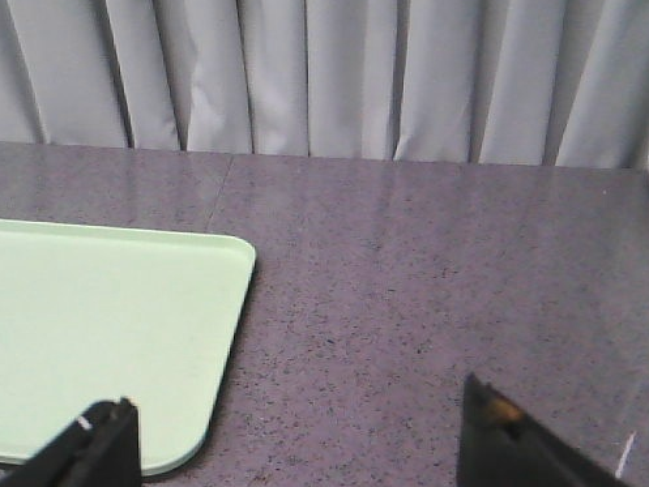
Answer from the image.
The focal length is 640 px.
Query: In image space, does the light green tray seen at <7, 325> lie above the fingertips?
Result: yes
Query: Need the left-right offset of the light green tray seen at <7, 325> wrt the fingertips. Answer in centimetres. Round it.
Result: left by 21
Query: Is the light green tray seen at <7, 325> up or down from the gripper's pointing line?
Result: down
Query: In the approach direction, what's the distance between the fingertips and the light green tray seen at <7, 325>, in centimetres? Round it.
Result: 33
